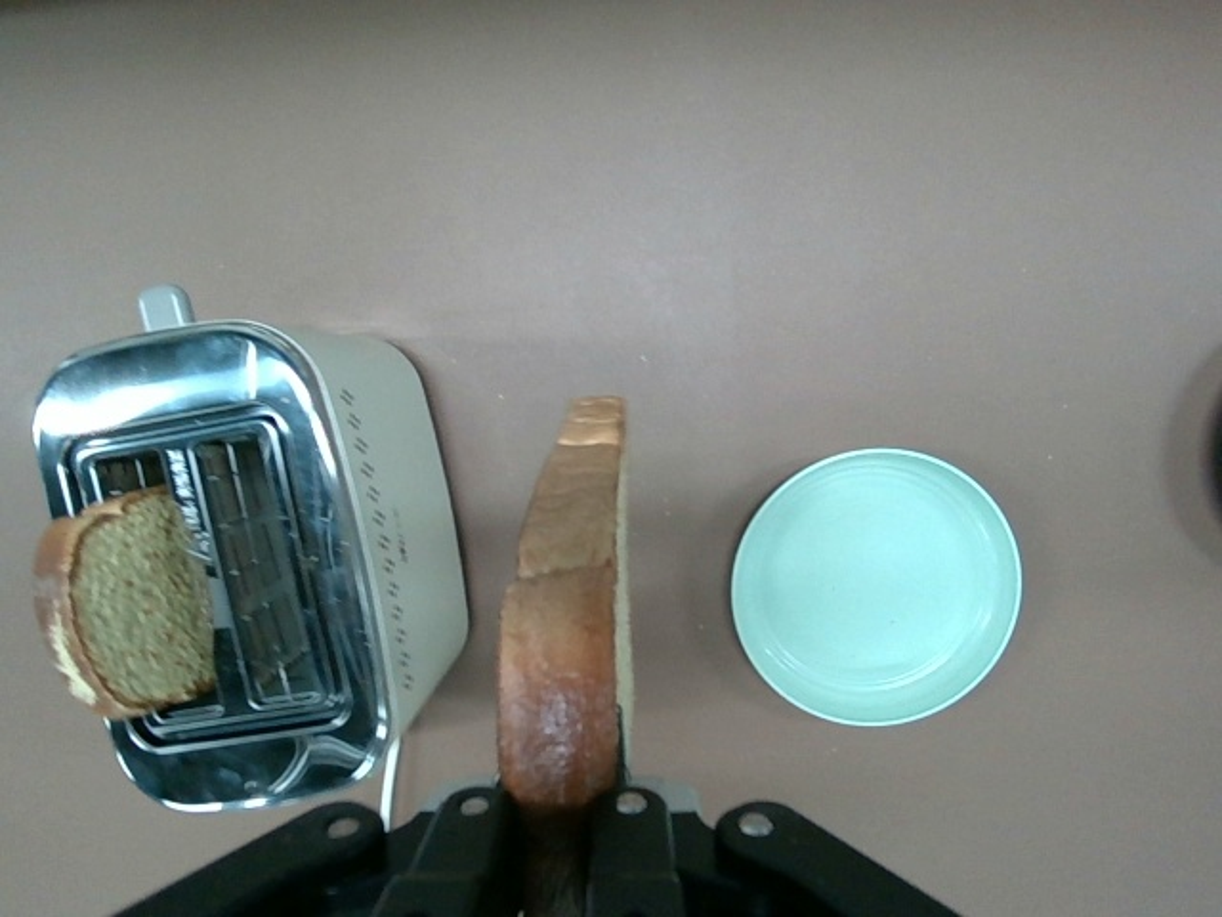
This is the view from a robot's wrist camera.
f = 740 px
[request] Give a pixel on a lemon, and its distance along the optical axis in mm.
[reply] No lemon in view
[request] is there a green plate here
True or false?
[reply] True
[request] Where in the image do you see a slice, and how far from the camera (in mm)?
[reply] 566,633, 117 mm
